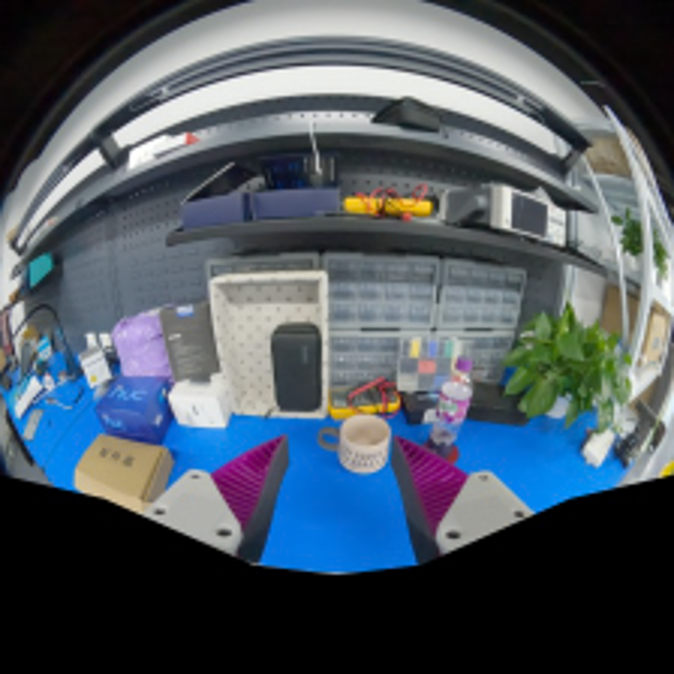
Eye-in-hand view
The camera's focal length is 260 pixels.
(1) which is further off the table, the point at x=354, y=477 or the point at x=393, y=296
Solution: The point at x=393, y=296
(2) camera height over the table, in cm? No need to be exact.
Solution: Approx. 44 cm
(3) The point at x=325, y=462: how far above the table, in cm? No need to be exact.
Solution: Approx. 0 cm
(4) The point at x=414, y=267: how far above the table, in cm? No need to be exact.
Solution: Approx. 35 cm
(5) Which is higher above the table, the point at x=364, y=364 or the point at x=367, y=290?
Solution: The point at x=367, y=290
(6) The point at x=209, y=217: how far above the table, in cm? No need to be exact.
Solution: Approx. 48 cm
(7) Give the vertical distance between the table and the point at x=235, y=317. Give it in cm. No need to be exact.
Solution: Approx. 24 cm
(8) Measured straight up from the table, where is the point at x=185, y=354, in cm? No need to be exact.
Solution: Approx. 16 cm
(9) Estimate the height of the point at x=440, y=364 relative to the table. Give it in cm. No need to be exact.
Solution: Approx. 12 cm
